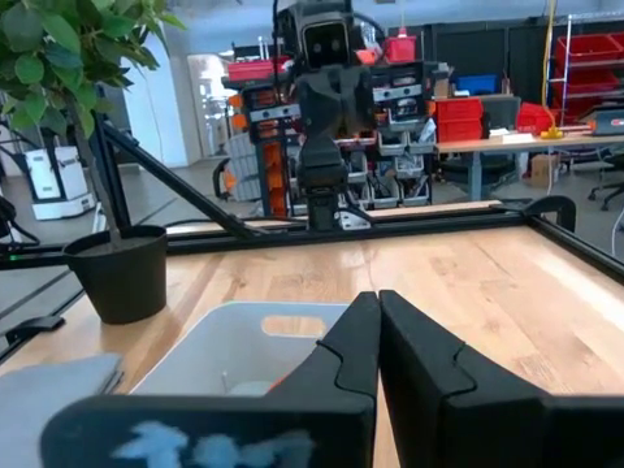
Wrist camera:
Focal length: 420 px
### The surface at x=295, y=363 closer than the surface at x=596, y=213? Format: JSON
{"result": true}

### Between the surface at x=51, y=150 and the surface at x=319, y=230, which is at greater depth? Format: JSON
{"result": "surface at x=51, y=150"}

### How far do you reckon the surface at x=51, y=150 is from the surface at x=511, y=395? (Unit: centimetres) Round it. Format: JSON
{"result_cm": 384}

